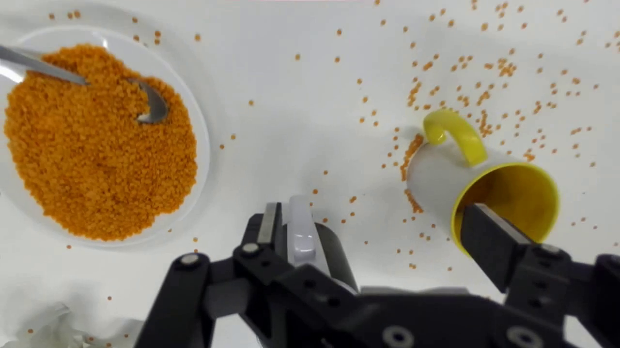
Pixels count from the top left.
Width across the orange grains, please. Roughly is fine. Say it as you would aloud.
Answer:
Six inches.
Give the depth of the orange grains relative to the camera. Roughly is fine. Say it as you would aloud.
Answer:
Eleven inches.
